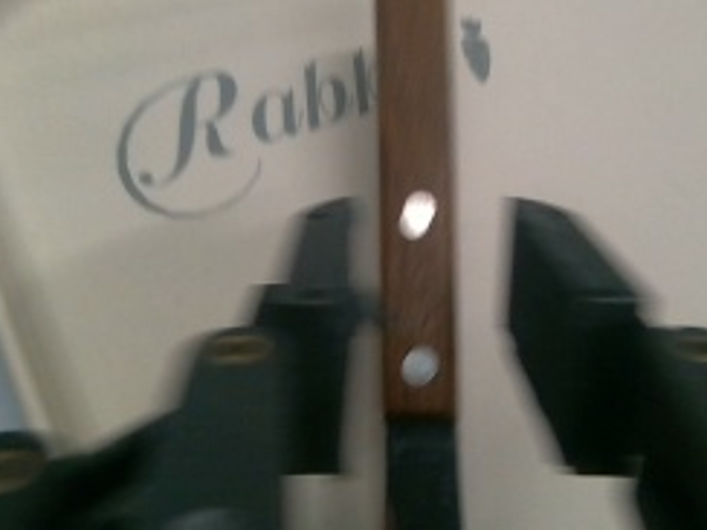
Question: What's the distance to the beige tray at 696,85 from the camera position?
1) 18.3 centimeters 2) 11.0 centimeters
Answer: 1

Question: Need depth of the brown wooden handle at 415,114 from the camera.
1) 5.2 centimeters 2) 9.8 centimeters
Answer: 2

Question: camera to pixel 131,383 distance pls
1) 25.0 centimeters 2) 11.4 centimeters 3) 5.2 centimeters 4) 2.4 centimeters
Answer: 2

